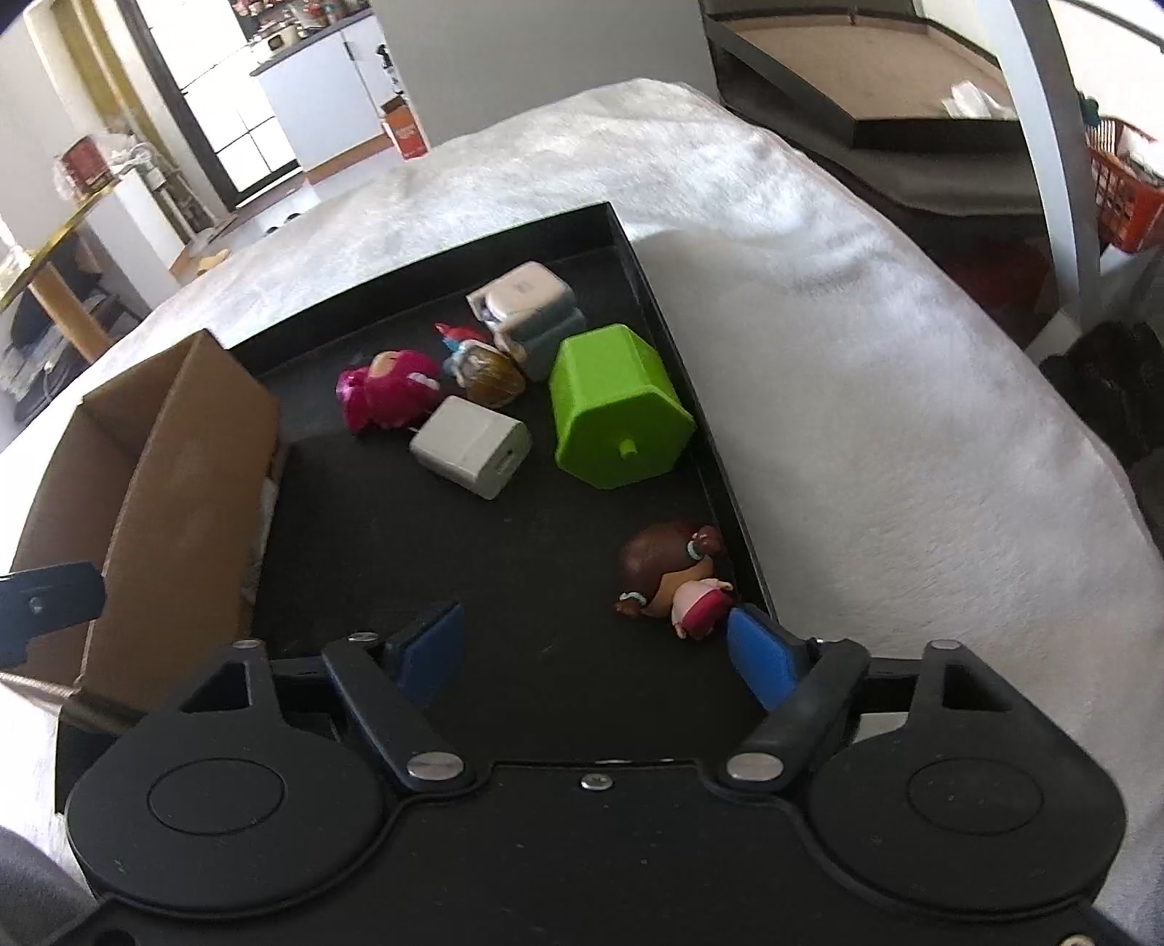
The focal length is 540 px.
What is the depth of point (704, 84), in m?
1.310
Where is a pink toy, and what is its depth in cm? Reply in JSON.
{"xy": [393, 392], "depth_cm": 25.5}
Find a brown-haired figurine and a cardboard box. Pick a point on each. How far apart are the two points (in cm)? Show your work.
Brown-haired figurine: pixel (668, 570), depth ≈ 17.8 cm
Cardboard box: pixel (151, 487), depth ≈ 17.3 cm
Offset across the image ≈ 21.5 cm
Depth offset = 17.8 - 17.3 = 0.5 cm
Total distance = sqrt(offset across the image^2 + depth offset^2) = sqrt(21.5^2 + 0.5^2) = 21.5 cm
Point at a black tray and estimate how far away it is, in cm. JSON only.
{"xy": [373, 540], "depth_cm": 23.8}
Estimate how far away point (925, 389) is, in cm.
21.0
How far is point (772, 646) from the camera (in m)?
0.101
